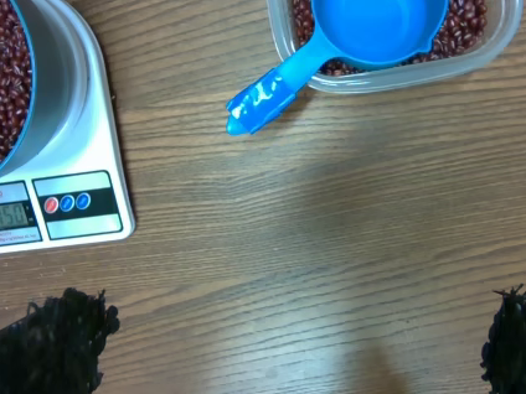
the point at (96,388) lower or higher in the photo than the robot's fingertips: lower
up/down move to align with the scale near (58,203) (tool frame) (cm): down 9.5
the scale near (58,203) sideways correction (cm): left 20.6
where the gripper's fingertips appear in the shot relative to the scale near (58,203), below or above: below
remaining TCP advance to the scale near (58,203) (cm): 22.1
